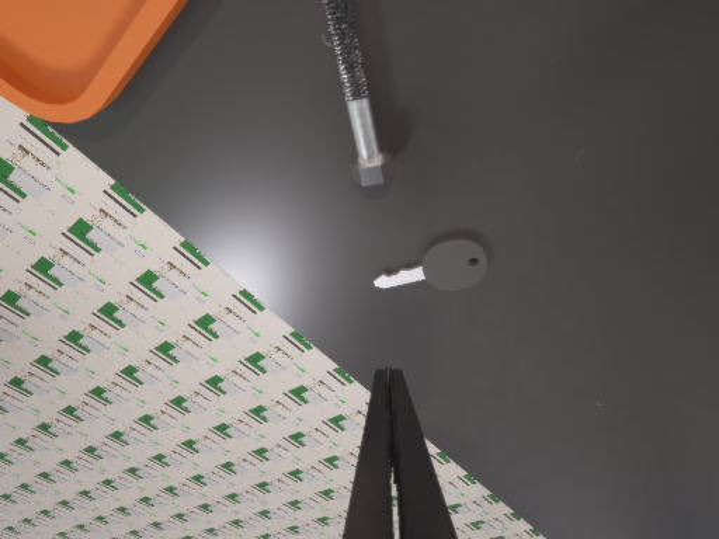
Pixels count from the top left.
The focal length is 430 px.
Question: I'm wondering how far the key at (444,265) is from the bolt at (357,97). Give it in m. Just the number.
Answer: 0.076

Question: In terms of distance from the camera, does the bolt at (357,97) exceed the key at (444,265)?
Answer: Nope

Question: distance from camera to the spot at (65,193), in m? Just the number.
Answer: 1.022

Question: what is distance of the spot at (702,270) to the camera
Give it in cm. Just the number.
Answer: 17.3

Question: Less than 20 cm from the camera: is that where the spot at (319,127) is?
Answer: Yep

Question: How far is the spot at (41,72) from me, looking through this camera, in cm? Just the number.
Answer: 13.7

